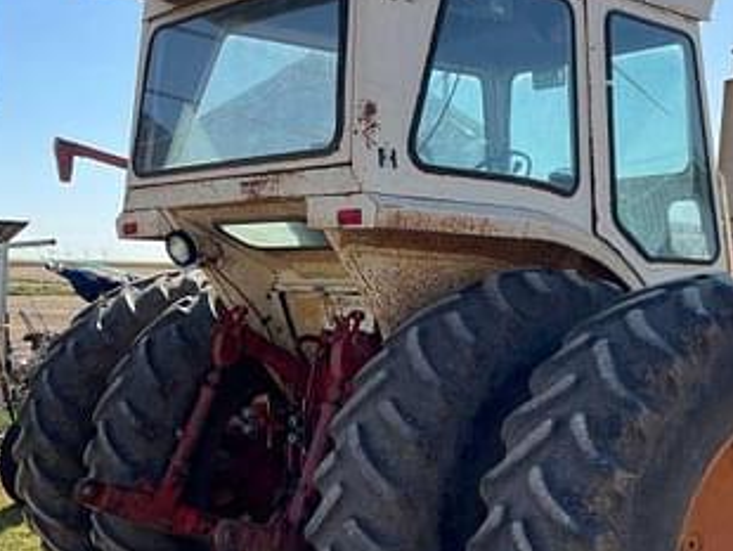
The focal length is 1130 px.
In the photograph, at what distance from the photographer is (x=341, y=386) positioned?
3.54 metres

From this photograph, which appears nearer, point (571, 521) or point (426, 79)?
point (571, 521)

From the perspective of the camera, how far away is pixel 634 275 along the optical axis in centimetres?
377

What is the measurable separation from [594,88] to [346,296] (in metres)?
1.07

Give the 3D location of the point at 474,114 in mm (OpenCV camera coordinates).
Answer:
(333, -491, 3508)

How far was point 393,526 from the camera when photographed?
2.93 meters

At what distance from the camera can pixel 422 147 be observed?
334cm

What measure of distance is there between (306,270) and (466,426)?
1004 millimetres

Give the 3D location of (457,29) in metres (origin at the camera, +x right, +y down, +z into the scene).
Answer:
(0.28, -0.74, 3.49)

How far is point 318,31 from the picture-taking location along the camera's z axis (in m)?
3.53

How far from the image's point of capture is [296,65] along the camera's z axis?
3625 millimetres

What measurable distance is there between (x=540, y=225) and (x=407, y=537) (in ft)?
3.56

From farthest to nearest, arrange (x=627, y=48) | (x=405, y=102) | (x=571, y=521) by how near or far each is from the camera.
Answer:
(x=627, y=48), (x=405, y=102), (x=571, y=521)

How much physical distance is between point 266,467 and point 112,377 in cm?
73

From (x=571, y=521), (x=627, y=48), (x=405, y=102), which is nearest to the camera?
(x=571, y=521)

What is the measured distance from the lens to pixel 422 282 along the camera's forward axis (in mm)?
3492

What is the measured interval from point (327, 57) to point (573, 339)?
118 centimetres

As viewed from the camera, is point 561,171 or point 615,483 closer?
point 615,483

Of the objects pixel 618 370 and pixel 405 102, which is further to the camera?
pixel 405 102

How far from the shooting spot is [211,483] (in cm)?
432

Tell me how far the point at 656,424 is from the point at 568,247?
37.2 inches

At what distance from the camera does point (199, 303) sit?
15.2ft

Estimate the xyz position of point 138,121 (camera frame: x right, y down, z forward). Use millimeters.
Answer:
(-821, -551, 4276)
